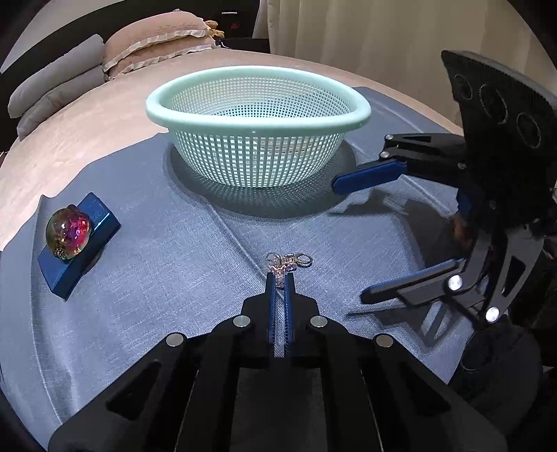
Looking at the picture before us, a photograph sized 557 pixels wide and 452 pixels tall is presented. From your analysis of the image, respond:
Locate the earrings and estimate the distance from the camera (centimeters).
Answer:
[288,261], 14.3 centimeters

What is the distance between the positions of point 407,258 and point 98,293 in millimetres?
242

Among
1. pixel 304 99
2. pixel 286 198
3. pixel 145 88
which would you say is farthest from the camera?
pixel 145 88

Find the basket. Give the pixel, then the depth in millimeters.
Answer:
[258, 104], 253 millimeters

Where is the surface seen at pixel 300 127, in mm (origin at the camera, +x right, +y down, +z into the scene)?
(13, -54, 107)

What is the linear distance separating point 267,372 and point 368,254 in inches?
4.34

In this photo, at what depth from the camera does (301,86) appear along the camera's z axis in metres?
0.23

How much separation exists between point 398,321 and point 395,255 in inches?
2.15

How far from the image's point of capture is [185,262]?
134 mm

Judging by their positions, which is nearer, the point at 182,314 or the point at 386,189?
the point at 182,314

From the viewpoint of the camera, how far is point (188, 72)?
1.554 ft

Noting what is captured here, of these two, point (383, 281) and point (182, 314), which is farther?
point (383, 281)

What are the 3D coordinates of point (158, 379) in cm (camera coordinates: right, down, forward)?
(-3.7, 4.8, 4.6)

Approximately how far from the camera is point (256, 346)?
0.07m

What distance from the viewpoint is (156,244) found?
0.14 metres

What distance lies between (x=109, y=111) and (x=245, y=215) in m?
0.45

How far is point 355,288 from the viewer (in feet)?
0.44

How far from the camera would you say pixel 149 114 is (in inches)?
4.60

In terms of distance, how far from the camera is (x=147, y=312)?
110 mm
